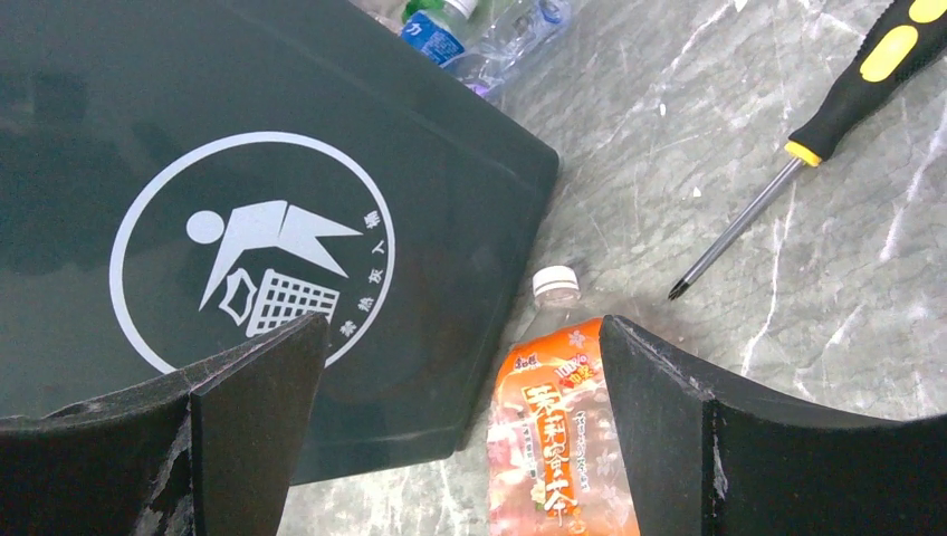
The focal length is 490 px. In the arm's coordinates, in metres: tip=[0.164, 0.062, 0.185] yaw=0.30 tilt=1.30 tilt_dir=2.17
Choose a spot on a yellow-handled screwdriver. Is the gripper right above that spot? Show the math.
Yellow-handled screwdriver: at (906, 39)
Where the gripper would land: (710, 367)
Error right in the image ≈ 0.113 m
Error up in the image ≈ 0.132 m
Image right, in the arm's axes = (cos(yaw), sin(yaw)) = (cos(0.30), sin(0.30)) = (0.955, 0.296)
Image up, in the arm's axes = (-sin(yaw), cos(yaw)) = (-0.296, 0.955)
Move = error right × image right + error up × image up = 0.113 × (0.955, 0.296) + 0.132 × (-0.296, 0.955) = (0.069, 0.160) m
Goal = tip + move = (0.164, 0.062) + (0.069, 0.160) = (0.233, 0.222) m
Length of the move = √(0.069² + 0.160²) = 0.174 m
Lined up (within 0.02 m)? 0.174 ≥ 0.02, so no
